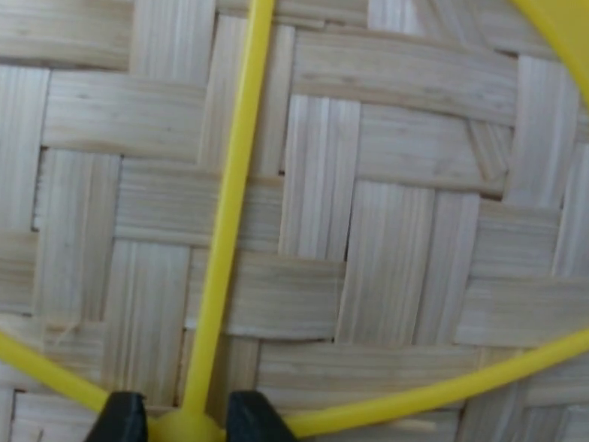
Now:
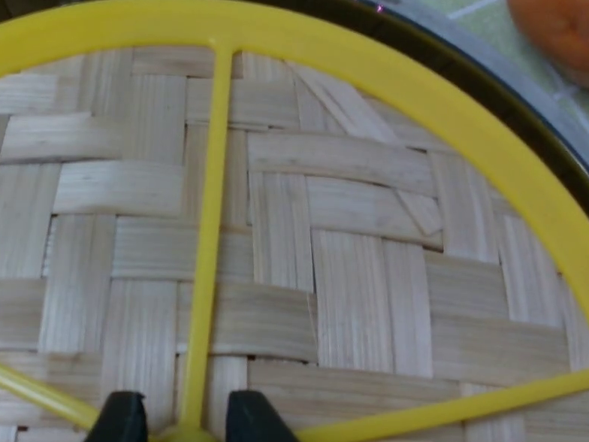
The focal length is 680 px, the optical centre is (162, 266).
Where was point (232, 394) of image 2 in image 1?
on the gripper
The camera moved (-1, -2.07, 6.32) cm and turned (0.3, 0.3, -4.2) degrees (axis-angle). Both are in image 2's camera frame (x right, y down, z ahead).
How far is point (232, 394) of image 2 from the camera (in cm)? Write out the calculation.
Same point in image 1: it moves with the camera, so can't triangulate
Estimated depth ≈ 11.3 cm
